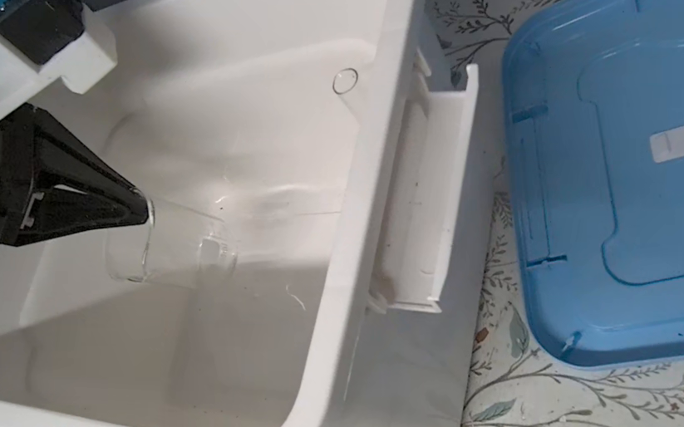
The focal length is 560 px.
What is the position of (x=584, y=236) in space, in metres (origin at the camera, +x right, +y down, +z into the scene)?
(0.147, 0.013, 0.321)

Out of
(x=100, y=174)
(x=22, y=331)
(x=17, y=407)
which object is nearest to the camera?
(x=17, y=407)

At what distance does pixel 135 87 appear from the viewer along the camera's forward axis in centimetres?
43.4

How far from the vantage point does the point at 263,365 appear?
1.392 ft

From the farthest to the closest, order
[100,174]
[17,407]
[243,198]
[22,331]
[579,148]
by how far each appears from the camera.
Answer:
[243,198] > [22,331] > [100,174] > [579,148] > [17,407]

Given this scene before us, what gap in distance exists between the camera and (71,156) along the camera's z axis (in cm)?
37.0

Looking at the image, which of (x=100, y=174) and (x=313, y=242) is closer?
(x=100, y=174)

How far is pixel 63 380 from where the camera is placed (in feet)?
1.378

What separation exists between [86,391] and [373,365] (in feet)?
0.961

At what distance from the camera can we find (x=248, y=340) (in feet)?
1.458

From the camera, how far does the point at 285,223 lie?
47.5cm

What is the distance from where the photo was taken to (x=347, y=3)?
30.5cm

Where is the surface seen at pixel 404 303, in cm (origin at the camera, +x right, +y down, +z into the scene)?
(2.4, 3.2, 20.4)

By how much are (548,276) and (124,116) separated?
0.333 metres

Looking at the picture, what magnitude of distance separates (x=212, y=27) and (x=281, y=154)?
11.7 cm

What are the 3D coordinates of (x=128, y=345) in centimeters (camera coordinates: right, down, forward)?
(-16.6, 10.2, 46.6)

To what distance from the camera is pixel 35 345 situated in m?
0.415

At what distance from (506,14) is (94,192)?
31.3 centimetres

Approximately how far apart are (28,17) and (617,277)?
0.322 metres

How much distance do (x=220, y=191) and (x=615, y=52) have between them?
339 mm

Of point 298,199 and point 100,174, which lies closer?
point 100,174

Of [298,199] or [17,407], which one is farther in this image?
[298,199]

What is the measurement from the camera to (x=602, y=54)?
370 millimetres
